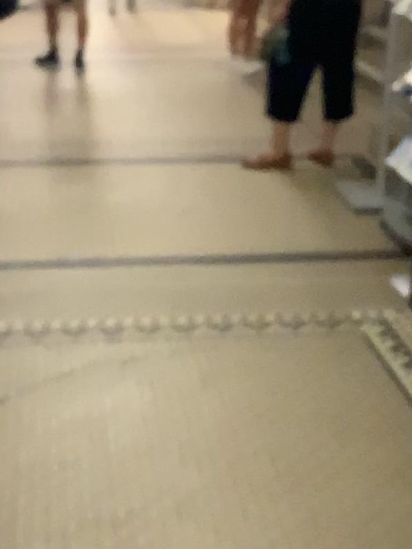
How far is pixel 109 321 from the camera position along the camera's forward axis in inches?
152

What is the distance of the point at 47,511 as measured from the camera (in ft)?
8.89

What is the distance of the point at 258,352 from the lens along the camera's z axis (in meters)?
3.66

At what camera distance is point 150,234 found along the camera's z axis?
15.6ft

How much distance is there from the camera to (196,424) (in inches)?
125
